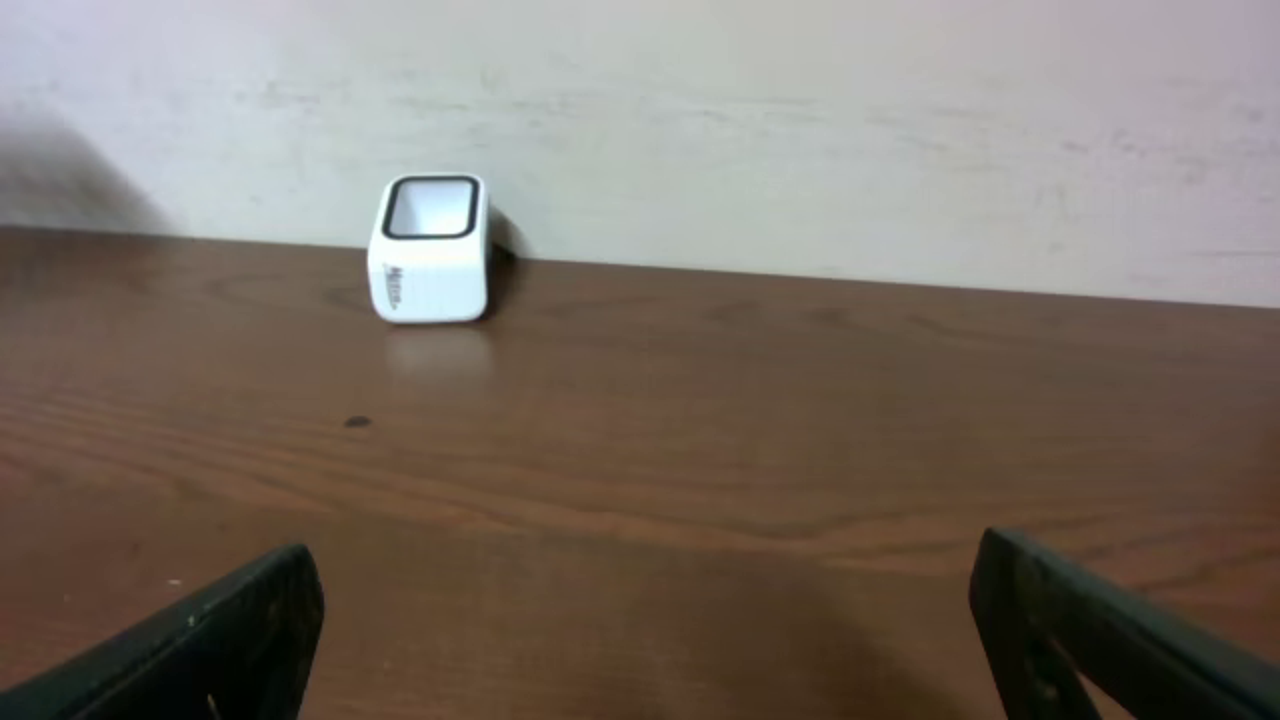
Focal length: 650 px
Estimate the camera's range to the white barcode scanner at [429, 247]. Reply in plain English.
The distance between the lens and the white barcode scanner at [429, 247] is 18.8 inches.
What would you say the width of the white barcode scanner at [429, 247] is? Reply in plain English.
The real-world width of the white barcode scanner at [429, 247] is close to 3.4 inches.
